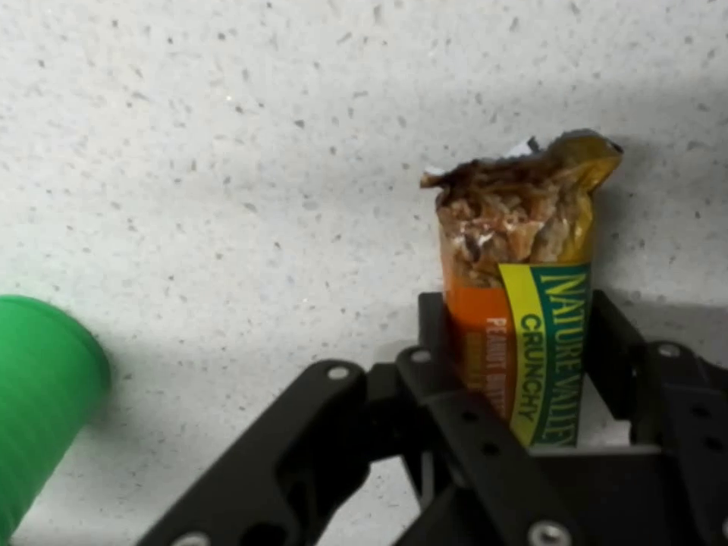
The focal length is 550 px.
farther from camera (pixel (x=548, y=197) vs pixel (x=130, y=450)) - pixel (x=130, y=450)
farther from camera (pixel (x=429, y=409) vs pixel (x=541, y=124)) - pixel (x=541, y=124)
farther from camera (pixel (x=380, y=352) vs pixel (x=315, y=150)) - pixel (x=380, y=352)
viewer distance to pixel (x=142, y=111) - 16.6 centimeters
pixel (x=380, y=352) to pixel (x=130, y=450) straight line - 13.0 centimeters
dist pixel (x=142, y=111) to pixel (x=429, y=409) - 12.3 centimeters
